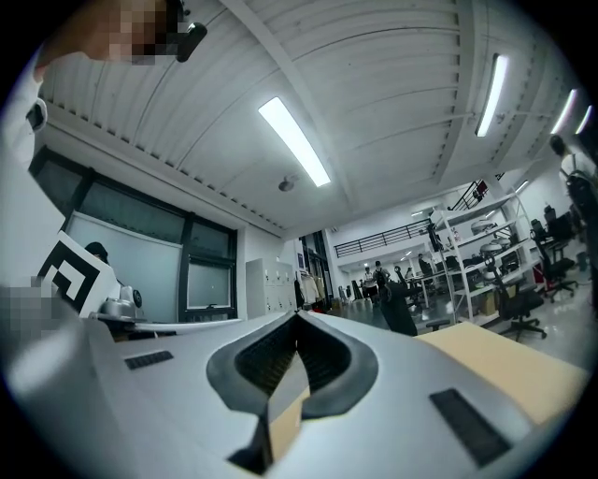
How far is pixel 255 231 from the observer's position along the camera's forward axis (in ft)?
8.98

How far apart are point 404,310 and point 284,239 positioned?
2.87m

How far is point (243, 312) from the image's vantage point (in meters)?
2.02

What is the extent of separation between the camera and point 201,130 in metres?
1.08

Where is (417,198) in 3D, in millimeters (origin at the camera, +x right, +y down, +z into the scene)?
(2334, -855, 2249)

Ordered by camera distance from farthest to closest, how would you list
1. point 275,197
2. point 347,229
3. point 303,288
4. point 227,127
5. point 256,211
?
point 347,229
point 303,288
point 256,211
point 275,197
point 227,127

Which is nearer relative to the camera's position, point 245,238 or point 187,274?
point 187,274

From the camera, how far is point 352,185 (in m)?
2.25

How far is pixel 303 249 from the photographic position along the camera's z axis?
488.1 cm

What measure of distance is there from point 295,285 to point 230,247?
5.359ft

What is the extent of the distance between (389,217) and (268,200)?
5082 mm

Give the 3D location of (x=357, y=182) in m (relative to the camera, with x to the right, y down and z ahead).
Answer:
(0.993, -1.004, 2.197)

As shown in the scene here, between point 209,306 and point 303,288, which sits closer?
point 209,306

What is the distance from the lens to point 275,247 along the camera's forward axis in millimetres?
3180

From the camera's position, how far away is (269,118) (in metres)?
0.89

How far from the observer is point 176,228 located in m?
1.76

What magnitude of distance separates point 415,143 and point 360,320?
371.3 cm

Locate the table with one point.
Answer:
(509, 367)
